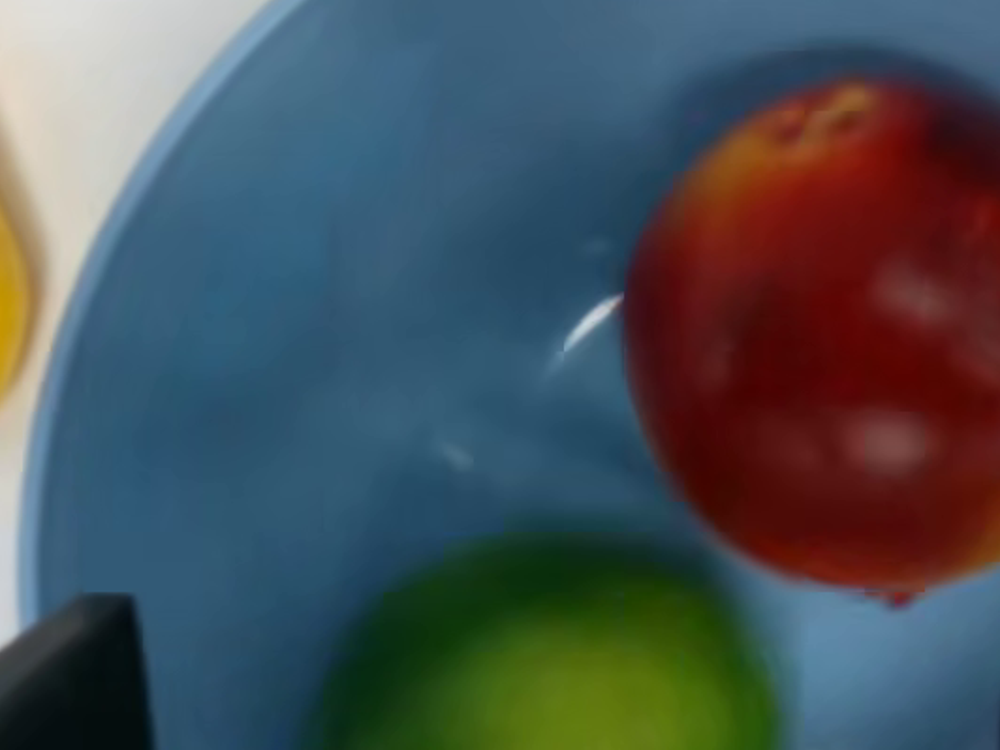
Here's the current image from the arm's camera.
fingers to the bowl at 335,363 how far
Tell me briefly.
Estimated at 10.9 cm.
